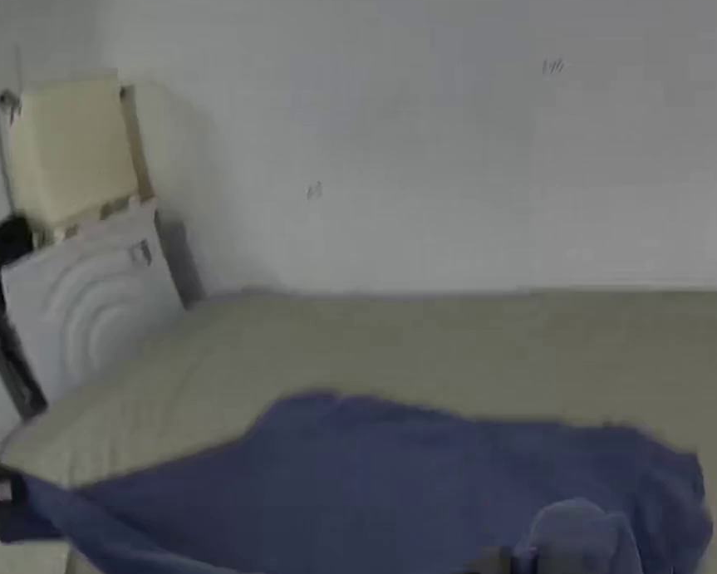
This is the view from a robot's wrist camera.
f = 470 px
The depth of point 316,414 is 65.0 cm.
Of point 274,458 and point 258,312, the one nearer the lens is point 274,458.
From the camera, point 125,339 is more distant than point 532,488 by 97.4 cm.
